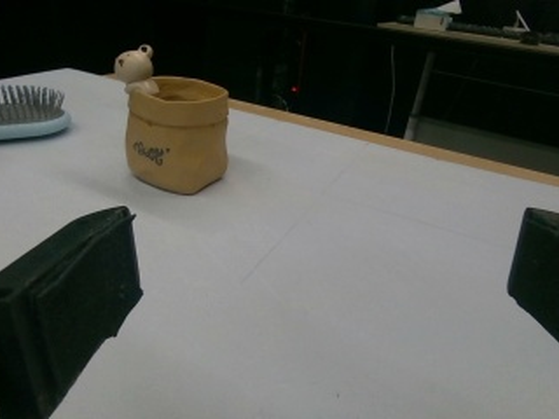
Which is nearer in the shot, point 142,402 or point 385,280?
point 142,402

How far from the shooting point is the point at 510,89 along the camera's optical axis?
5.042ft

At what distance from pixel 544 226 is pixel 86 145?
1.299 ft

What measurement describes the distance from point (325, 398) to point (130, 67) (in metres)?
0.255

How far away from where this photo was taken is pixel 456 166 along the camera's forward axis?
16.57 inches

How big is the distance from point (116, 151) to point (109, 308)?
335 millimetres

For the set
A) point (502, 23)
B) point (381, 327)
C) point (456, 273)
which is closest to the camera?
point (381, 327)

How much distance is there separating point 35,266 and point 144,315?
15.3 centimetres

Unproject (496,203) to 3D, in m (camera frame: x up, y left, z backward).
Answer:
(0.006, -0.206, -0.351)

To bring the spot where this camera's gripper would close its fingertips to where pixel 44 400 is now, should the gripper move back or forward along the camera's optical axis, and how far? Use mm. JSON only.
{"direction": "back", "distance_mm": 52}

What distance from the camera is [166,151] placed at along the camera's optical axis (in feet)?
0.961

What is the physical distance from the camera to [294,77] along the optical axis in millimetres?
2085

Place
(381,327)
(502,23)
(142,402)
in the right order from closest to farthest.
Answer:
(142,402) → (381,327) → (502,23)

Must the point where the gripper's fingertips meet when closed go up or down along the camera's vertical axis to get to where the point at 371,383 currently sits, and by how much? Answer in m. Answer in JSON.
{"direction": "down", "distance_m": 0.077}

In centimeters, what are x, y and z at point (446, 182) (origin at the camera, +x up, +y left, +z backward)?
(2.8, -17.0, -38.2)

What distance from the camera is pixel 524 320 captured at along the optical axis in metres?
0.223

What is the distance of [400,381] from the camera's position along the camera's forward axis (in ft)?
0.595

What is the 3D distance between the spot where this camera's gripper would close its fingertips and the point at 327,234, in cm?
17.2

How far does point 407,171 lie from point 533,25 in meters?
1.565

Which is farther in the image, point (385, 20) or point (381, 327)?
point (385, 20)

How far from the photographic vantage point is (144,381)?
0.171 m

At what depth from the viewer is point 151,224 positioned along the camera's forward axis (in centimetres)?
27.5

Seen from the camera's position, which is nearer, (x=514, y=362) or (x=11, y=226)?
(x=514, y=362)

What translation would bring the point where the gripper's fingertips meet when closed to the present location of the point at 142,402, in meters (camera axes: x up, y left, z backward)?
(-0.076, 0.071, -0.051)

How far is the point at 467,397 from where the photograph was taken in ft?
0.580

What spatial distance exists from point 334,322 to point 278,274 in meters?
0.048

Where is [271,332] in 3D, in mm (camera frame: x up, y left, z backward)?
(-65, 4, -201)
